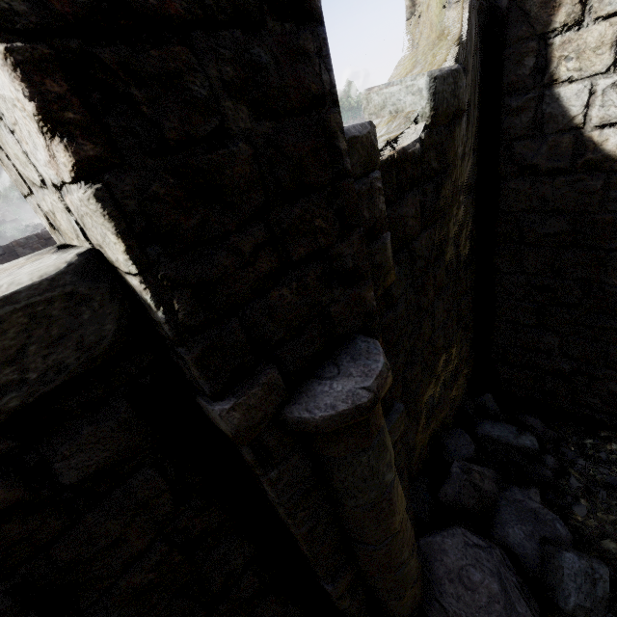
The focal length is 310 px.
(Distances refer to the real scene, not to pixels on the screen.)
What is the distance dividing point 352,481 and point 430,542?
2693 millimetres

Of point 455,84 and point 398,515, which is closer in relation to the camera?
point 398,515

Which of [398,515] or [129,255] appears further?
[398,515]

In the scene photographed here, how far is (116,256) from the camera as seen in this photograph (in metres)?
1.13

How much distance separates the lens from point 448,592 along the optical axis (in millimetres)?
3480

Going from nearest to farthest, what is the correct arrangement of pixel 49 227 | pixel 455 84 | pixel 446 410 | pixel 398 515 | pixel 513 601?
pixel 49 227 → pixel 398 515 → pixel 455 84 → pixel 513 601 → pixel 446 410

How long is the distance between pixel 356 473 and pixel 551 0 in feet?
15.7

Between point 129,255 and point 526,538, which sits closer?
point 129,255

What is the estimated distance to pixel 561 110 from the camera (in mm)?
3447

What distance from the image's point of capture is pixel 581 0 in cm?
296

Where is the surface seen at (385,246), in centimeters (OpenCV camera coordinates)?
(61, -49, 244)

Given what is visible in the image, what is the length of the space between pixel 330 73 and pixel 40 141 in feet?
4.13

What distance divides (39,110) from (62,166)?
145 mm

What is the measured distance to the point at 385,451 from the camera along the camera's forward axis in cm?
217

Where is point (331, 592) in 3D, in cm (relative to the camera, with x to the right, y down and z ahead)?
(19, 241, 262)

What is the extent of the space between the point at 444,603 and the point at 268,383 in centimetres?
389

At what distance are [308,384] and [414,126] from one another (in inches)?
105

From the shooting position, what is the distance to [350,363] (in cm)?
187

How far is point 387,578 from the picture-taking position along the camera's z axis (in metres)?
2.92

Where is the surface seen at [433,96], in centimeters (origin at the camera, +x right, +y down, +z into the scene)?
(112, -191, 278)

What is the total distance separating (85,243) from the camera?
1356 mm

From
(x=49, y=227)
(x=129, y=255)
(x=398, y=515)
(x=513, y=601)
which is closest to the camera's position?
(x=129, y=255)

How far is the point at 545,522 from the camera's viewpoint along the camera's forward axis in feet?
13.1
